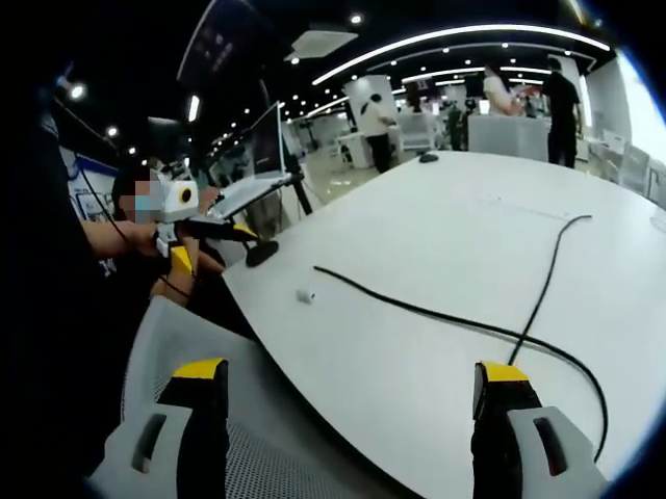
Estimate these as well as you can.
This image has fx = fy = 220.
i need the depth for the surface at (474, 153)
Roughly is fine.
Approx. 90 centimeters.
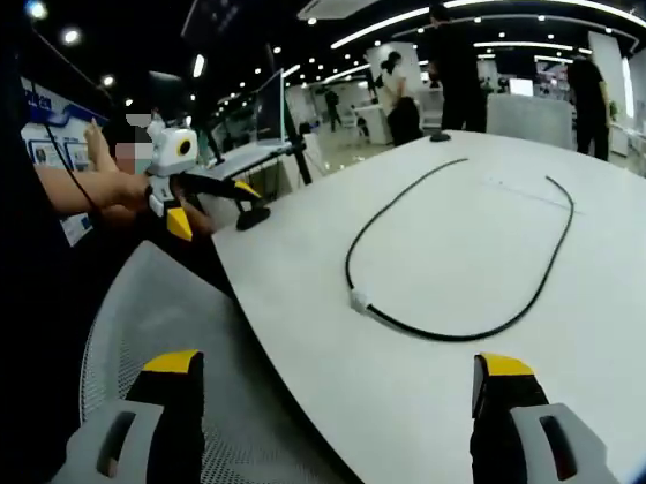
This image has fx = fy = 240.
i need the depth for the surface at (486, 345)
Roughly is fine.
Approx. 19 centimeters.
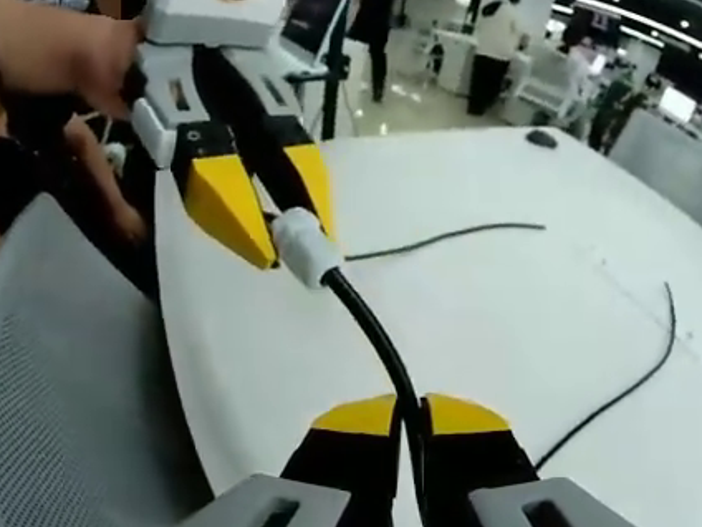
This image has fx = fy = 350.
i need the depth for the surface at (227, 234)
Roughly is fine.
Approx. 13 centimeters.
